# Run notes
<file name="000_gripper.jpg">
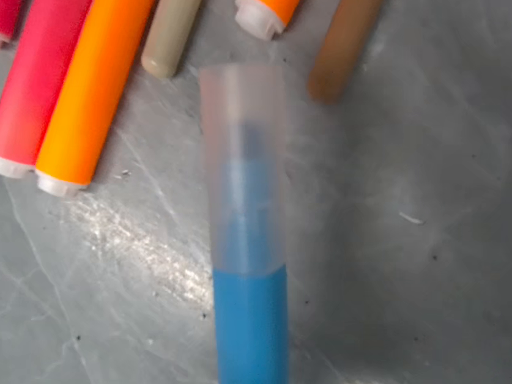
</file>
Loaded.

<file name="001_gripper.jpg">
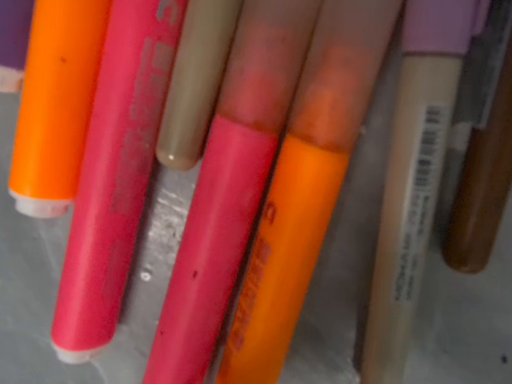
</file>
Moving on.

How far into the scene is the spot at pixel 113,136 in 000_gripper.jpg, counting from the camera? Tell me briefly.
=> The spot at pixel 113,136 in 000_gripper.jpg sits about 5.1 inches away.
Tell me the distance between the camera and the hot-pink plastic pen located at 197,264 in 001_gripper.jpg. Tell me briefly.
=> Estimated at 3.6 inches.
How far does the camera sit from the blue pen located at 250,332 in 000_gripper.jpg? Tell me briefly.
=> 3.1 inches.
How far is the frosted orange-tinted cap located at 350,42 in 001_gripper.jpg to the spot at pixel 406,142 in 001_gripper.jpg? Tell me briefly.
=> About 0.9 inches, straight-line.
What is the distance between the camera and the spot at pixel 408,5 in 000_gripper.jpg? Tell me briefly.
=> Looks like 4.7 inches.
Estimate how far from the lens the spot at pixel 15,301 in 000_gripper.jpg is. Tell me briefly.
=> That's 5.4 inches.
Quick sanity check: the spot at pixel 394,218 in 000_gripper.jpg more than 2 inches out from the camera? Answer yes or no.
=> yes
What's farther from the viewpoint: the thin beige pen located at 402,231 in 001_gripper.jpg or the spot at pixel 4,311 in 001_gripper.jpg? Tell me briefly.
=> The more distant is the spot at pixel 4,311 in 001_gripper.jpg.
